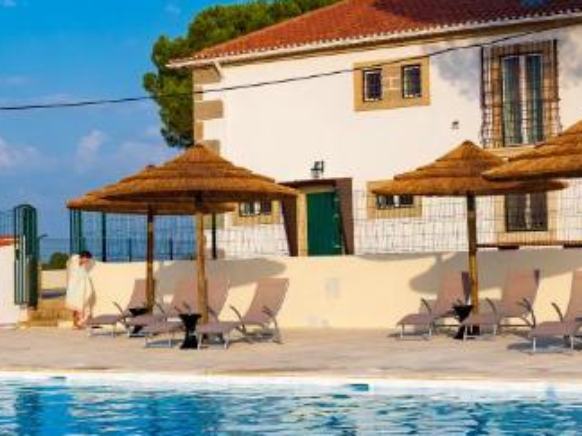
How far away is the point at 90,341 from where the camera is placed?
19.8 m

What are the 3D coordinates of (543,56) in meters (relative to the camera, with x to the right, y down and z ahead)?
(4.71, -3.01, 25.49)

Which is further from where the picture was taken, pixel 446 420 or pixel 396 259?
pixel 396 259

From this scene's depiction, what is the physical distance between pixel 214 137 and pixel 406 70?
4.78 m

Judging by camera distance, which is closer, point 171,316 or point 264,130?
point 171,316

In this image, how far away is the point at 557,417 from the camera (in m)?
11.1

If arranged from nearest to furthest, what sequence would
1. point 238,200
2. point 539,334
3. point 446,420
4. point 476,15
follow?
point 446,420 → point 539,334 → point 238,200 → point 476,15

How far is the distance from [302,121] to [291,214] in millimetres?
1918

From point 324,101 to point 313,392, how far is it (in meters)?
15.0

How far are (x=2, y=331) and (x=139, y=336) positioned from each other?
15.4 ft

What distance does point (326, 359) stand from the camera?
1541 cm

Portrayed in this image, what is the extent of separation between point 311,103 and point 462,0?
373cm

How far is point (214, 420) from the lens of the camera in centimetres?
1198

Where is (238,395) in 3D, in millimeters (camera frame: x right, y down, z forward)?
(-507, 1701, 13450)

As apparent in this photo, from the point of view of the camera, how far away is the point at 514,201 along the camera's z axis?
989 inches

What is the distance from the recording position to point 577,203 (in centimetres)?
2370

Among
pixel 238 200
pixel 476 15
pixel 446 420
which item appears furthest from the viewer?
pixel 476 15

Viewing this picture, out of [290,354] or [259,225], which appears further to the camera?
[259,225]

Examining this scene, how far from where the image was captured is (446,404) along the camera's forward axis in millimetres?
11868

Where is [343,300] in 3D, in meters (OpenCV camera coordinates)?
(0.81, 1.25, 21.11)

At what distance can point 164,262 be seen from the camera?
2381 cm

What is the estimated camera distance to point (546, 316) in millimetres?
19026

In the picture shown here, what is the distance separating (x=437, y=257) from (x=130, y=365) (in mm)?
6234
